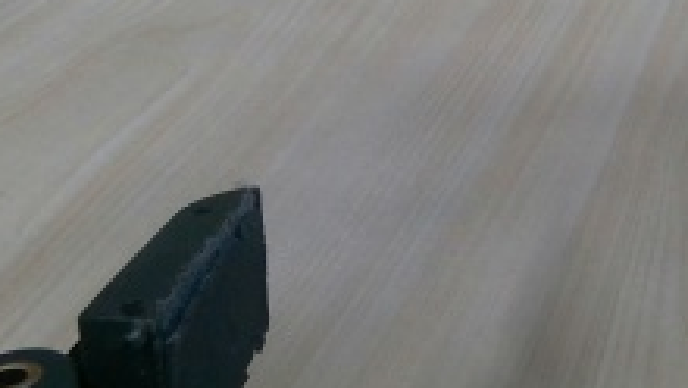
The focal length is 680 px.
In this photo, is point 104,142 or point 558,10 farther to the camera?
point 558,10

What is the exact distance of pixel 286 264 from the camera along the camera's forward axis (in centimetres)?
17.1

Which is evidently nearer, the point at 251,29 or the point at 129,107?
the point at 129,107

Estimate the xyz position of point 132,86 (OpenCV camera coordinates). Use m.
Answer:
(-0.062, -0.032, 0.211)

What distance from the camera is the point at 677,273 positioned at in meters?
0.17

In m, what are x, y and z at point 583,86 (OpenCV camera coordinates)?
(0.076, -0.034, 0.208)

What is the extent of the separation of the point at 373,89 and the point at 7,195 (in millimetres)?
103

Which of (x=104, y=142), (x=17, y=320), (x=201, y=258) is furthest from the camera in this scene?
(x=104, y=142)

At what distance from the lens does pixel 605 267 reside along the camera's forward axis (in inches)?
6.57

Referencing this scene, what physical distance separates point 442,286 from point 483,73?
79 mm

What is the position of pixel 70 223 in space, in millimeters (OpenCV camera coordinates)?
(-68, 7, 180)

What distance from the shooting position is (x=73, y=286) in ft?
0.55

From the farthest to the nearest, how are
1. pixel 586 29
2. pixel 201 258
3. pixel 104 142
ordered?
1. pixel 586 29
2. pixel 104 142
3. pixel 201 258

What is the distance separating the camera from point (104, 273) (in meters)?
0.17

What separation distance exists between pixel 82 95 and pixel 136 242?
58 millimetres

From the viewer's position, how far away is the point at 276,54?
0.718 ft

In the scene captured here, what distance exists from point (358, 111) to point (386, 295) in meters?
0.06

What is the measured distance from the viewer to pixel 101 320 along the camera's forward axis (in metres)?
0.07

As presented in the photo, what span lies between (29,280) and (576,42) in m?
0.17

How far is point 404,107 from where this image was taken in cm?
20.4

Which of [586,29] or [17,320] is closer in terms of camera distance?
[17,320]

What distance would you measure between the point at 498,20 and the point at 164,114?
0.11m

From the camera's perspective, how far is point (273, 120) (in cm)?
20.1
